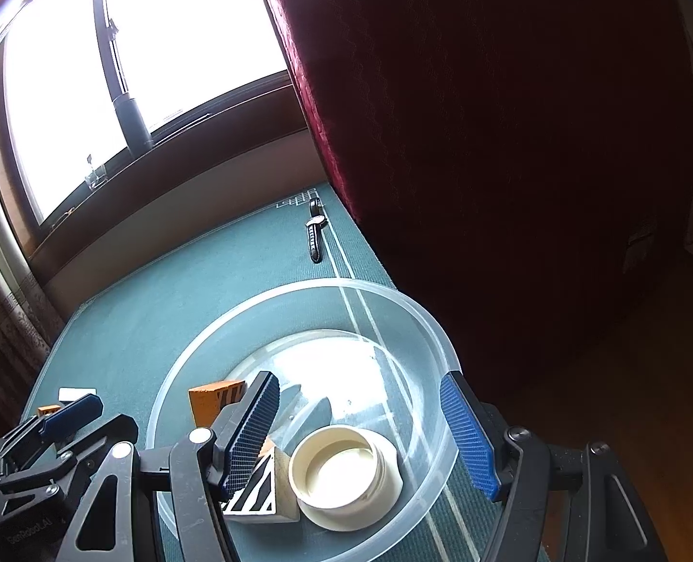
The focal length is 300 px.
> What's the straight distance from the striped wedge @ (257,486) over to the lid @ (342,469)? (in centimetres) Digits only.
4.9
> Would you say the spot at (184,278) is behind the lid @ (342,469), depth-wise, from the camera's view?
Yep
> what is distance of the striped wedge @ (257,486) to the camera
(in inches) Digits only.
5.0
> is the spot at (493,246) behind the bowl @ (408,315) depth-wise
Yep
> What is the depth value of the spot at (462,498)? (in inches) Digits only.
4.6
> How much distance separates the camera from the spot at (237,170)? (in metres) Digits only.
0.605
